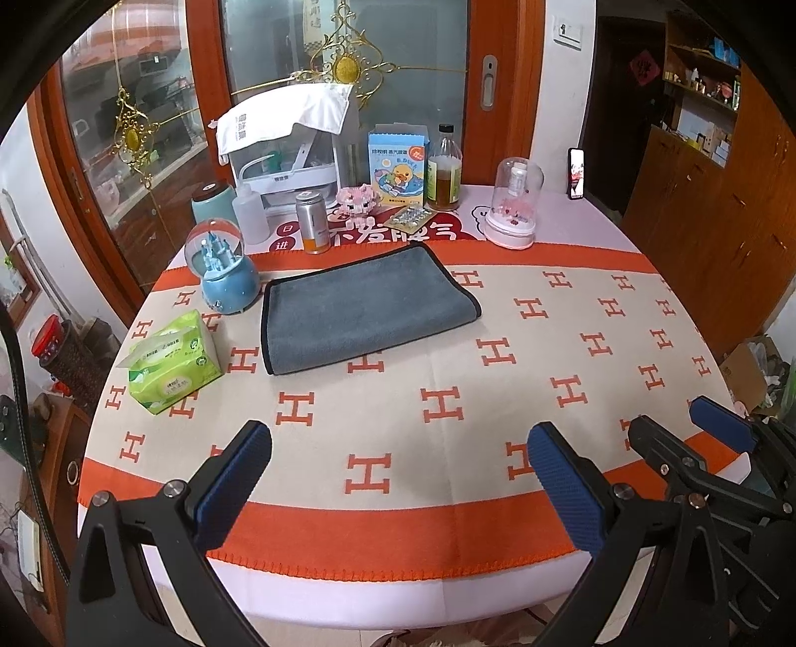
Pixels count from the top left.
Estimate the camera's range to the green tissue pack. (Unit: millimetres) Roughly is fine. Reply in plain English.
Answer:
That's 318 mm.
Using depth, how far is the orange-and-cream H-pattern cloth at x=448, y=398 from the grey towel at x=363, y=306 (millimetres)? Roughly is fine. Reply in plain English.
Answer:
About 180 mm.
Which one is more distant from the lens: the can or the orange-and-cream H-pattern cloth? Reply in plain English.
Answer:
The can sits farther back.
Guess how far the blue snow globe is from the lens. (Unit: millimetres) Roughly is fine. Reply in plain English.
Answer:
The depth is 403 mm.
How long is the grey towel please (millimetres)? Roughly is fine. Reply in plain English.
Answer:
It measures roughly 296 mm.
